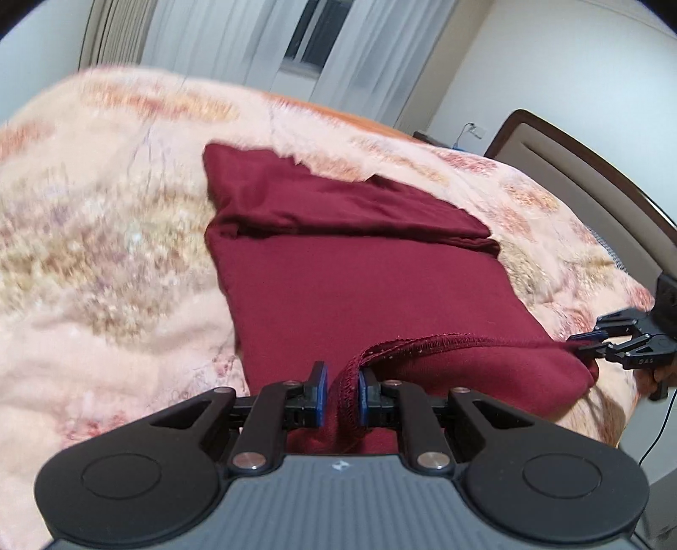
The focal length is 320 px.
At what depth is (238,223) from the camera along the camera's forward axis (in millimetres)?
267

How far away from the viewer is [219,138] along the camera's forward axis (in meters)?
0.39

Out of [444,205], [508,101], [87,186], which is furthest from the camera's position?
[508,101]

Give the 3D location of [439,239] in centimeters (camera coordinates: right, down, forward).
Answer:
(13.5, -7.4, 42.1)

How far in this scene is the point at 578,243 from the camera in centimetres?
80.9

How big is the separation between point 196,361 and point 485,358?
182mm

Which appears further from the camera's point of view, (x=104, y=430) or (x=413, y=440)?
(x=104, y=430)

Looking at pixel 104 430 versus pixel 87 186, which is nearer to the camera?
pixel 104 430

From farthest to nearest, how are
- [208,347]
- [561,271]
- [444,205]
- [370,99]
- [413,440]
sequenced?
[370,99]
[561,271]
[444,205]
[208,347]
[413,440]

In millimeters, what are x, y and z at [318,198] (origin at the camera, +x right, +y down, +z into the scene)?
(-29, -112, 360)

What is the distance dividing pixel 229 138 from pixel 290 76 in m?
2.32

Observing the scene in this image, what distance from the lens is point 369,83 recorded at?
7.540 feet

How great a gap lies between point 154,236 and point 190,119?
285mm

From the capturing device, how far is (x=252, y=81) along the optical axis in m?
2.01

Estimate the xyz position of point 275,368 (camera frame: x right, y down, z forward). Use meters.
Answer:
(-0.041, 0.046, 0.184)

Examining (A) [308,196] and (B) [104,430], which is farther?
(A) [308,196]

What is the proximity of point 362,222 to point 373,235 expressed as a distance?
2.6 cm

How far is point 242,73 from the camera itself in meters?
1.92

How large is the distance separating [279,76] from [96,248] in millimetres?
2596

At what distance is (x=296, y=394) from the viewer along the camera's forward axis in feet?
0.33

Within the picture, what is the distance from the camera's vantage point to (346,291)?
0.27 meters

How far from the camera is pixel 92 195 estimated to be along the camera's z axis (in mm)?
210

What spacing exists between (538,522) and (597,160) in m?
1.99
